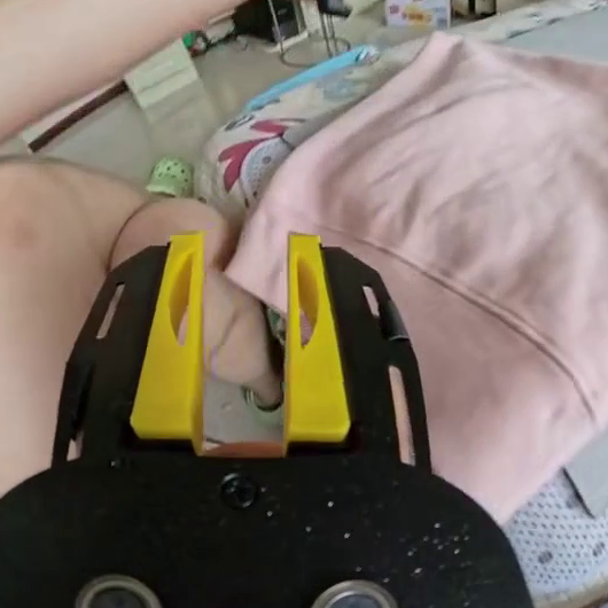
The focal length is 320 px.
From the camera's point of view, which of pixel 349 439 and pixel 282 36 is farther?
pixel 282 36

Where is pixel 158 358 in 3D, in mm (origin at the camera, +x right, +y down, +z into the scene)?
(-34, 14, 71)

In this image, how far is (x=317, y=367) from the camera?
76 mm

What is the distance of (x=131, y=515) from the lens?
43 millimetres

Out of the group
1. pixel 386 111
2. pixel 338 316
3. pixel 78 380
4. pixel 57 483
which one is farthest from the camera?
pixel 386 111

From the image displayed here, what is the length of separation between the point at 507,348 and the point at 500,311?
0.023 m

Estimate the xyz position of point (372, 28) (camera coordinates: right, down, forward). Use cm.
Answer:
(45.7, -148.0, 135.5)

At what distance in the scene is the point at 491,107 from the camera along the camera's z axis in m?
0.252

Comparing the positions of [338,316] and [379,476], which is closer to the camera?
[379,476]

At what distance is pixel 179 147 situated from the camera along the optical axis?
118.3cm

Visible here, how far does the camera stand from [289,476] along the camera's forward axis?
53 millimetres

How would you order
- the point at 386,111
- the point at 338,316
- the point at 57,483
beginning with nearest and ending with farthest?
the point at 57,483 < the point at 338,316 < the point at 386,111

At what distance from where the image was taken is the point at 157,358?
0.071 meters

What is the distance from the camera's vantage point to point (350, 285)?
0.318ft

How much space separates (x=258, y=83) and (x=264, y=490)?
5.419 feet

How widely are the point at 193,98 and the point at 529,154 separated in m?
1.646

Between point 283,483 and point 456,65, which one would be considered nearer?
point 283,483

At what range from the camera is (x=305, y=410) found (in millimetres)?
69

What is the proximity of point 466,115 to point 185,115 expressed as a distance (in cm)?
146.3

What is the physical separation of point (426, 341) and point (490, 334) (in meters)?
0.041

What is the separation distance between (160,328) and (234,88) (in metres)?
1.637

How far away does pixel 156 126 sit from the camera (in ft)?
4.280

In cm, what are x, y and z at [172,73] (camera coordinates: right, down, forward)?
(-66.5, -119.9, 130.5)
